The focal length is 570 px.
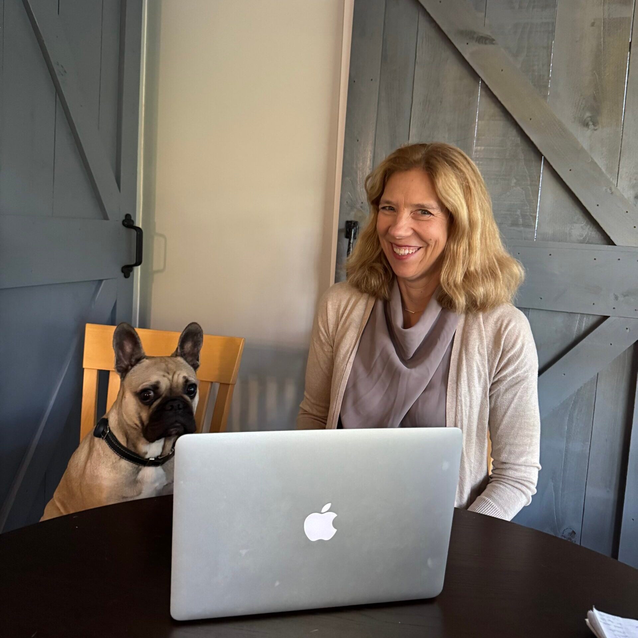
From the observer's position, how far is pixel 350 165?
2.14 m

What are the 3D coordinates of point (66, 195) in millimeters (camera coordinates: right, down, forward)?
(-901, -440, 2041)

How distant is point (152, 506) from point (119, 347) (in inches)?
23.2

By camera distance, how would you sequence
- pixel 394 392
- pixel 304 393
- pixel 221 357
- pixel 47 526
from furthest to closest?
pixel 304 393 > pixel 221 357 > pixel 394 392 > pixel 47 526

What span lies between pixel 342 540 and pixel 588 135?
1.75m

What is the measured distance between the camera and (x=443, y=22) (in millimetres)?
2014

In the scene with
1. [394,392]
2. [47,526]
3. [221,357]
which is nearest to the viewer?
[47,526]

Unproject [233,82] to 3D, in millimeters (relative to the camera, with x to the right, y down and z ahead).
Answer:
(-347, -963, 2322)

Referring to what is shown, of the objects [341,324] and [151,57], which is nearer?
[341,324]

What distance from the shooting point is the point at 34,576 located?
2.64 ft

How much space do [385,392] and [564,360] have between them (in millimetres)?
887

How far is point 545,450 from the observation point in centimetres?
207

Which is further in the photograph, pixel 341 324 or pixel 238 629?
pixel 341 324

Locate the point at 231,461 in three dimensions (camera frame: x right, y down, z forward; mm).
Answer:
(-106, 172, 689)

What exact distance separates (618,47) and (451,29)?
55 centimetres

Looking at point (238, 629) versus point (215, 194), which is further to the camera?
point (215, 194)

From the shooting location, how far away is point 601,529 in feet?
6.72

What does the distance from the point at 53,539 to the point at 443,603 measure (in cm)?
61

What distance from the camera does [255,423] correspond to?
7.95 ft

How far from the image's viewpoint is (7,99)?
1.71 metres

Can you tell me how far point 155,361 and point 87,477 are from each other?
1.13 ft

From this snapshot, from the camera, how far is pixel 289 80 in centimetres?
226

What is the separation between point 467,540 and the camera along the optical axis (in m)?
1.01
